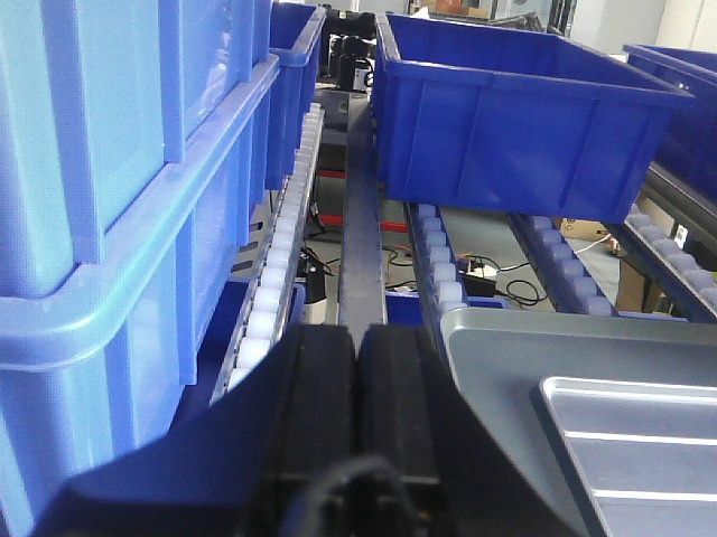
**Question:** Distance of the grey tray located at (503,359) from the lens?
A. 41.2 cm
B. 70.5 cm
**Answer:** A. 41.2 cm

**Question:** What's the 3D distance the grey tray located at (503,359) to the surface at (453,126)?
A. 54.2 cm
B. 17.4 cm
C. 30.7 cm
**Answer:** C. 30.7 cm

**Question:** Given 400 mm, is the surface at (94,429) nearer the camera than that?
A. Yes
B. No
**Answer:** A. Yes

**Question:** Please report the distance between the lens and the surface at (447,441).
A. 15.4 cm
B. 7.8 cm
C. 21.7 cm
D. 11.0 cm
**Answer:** B. 7.8 cm

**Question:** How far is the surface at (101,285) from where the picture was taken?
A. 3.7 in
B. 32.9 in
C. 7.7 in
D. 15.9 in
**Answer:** C. 7.7 in

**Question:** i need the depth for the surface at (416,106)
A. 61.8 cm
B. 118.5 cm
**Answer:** A. 61.8 cm

